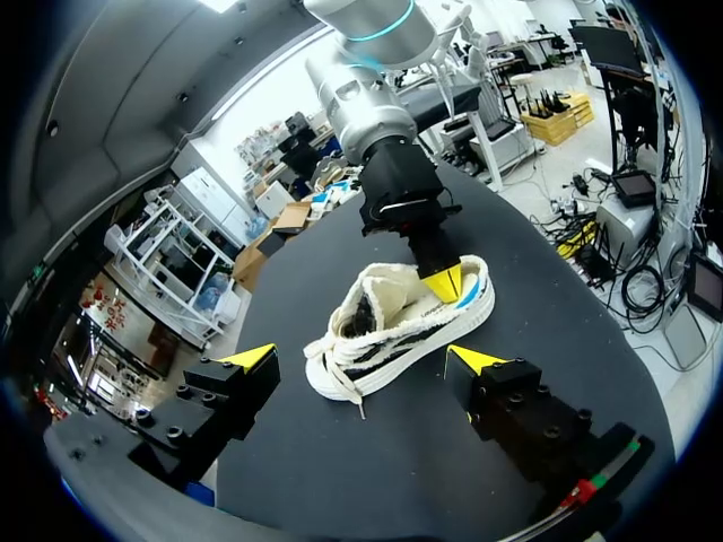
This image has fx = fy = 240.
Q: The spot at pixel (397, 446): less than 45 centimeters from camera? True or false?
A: true
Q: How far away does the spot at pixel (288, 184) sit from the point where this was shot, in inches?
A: 168.6 inches from the camera.
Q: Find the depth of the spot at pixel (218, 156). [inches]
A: 157.0 inches, roughly.
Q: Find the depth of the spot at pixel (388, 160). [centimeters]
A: Close to 23.5 centimeters.
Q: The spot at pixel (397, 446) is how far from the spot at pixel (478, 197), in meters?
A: 0.403 meters
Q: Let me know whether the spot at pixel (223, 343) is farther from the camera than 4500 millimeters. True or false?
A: false
